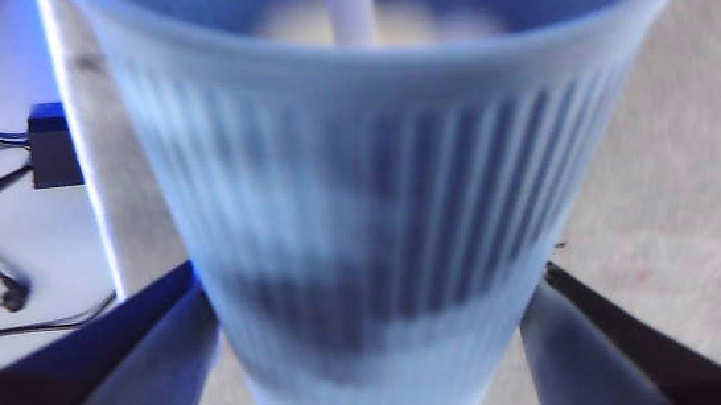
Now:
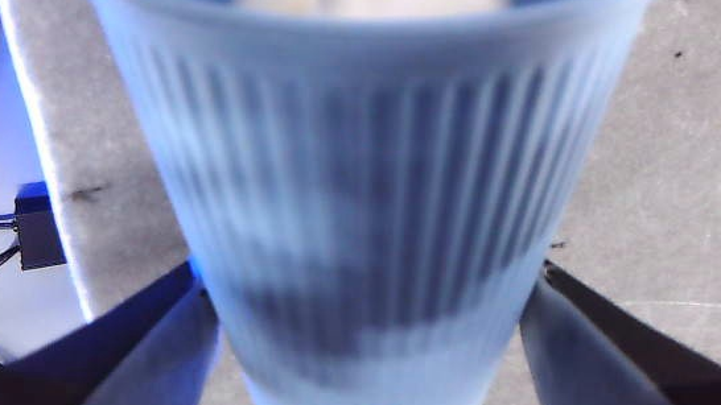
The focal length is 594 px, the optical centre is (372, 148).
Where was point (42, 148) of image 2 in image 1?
[44, 8]
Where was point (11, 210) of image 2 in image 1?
[23, 129]
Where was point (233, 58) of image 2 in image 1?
moved
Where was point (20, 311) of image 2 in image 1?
[32, 229]
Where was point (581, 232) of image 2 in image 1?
[604, 159]
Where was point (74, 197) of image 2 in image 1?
[78, 65]
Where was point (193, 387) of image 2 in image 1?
on the gripper
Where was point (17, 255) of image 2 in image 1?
[30, 174]
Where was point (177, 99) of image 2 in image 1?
moved
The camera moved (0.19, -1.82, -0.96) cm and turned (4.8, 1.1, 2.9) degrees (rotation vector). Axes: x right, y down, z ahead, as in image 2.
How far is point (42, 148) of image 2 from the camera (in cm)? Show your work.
Match in image 1: (44, 8)
Lens distortion: small
Corrected for the turn = (44, 8) rotated by (-4.8, -1.1, -2.9) degrees = (29, 75)
Parallax in y = 75 − 148 = -73 px
Pixels from centre = 75 − 148 = -73 px
Depth = (focal length × move down − pixels from centre × move ahead) / parallax = (594 × (-1.82) − (-73) × (-0.96)) / (-73) = (-1081.08 − 70.08) / (-73) = -1151.16 / (-73) = 15.8 cm
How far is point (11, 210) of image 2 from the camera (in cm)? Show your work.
Match in image 1: (23, 129)
Lens distortion: small
Corrected for the turn = (23, 129) rotated by (-4.8, -1.1, -2.9) degrees = (7, 197)
Parallax in y = 197 − 210 = -13 px
Pixels from centre = 197 − 148 = 49 px
Depth = (focal length × move down − pixels from centre × move ahead) / parallax = (594 × (-1.82) − 49 × (-0.96)) / (-13) = (-1081.08 − (-47.04)) / (-13) = -1034.04 / (-13) = 79.5 cm
